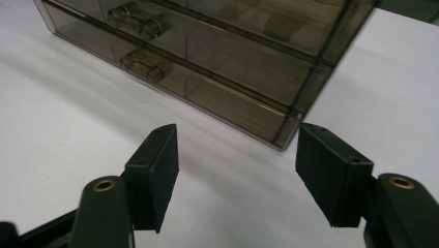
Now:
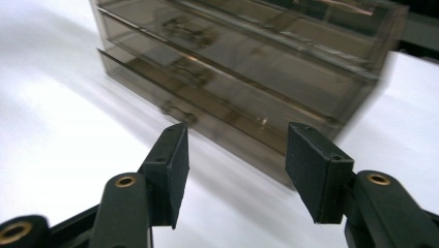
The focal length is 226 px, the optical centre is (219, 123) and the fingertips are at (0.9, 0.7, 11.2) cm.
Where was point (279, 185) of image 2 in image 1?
[265, 144]
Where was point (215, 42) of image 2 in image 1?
out of view
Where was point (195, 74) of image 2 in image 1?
[145, 23]
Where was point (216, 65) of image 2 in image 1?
[175, 8]
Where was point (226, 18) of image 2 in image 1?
out of view
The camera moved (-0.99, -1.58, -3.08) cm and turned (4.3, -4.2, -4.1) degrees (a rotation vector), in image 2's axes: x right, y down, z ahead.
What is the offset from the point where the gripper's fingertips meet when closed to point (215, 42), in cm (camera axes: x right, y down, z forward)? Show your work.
In image 1: out of view, so can't triangulate
Estimated depth ≈ 14.8 cm
Right of the camera = (x - centre x) * depth / focal length = (215 - 219) * 14.8 / 226 = -0.3 cm
Down from the camera = (y - centre y) * depth / focal length = (42 - 123) * 14.8 / 226 = -5.3 cm
Offset = (right, down, depth) - fingertips = (-0.3, -5.3, 14.8) - (0.9, 0.7, 11.2) = (-1.2, -6.0, 3.6) cm
Would closing now pinch that exact spot? no
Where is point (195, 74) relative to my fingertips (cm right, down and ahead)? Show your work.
In image 1: (145, 23)
Lens distortion: small
With the camera's turn undone = (145, 23) rotated by (-4.3, 4.2, 4.1) degrees = (171, 40)
Disparity in y = 40 - 74 = -34 px
Pixels from centre = 40 - 123 = -83 px
Depth = (focal length * move down - pixels from centre * move ahead) / disparity = (226 * (-1.58) - (-83) * (-3.08)) / (-34) = (-357.08 - 255.64) / (-34) = -612.72 / (-34) = 18.0 cm
Right of the camera = (x - centre x) * depth / focal length = (195 - 219) * 18.0 / 226 = -1.9 cm
Down from the camera = (y - centre y) * depth / focal length = (74 - 123) * 18.0 / 226 = -3.9 cm
Offset = (right, down, depth) - fingertips = (-1.9, -3.9, 18.0) - (0.9, 0.7, 11.2) = (-2.8, -4.6, 6.8) cm
Would closing now pinch that exact spot? no
